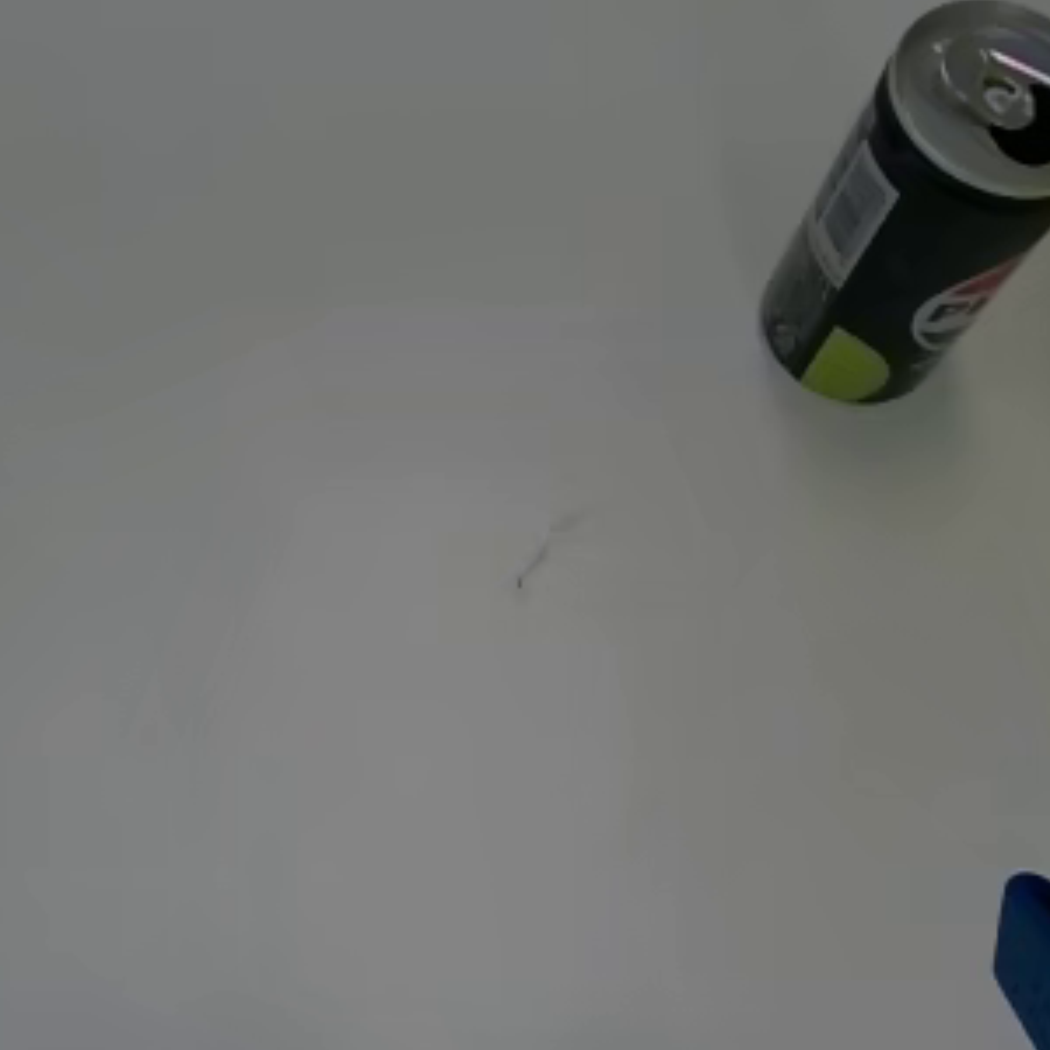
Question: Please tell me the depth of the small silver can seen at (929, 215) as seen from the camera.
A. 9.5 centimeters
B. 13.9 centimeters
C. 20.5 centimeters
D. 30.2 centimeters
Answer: D. 30.2 centimeters

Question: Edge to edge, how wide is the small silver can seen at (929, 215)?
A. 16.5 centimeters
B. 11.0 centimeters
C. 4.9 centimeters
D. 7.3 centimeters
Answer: C. 4.9 centimeters

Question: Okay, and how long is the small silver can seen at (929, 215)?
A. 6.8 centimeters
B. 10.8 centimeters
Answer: B. 10.8 centimeters

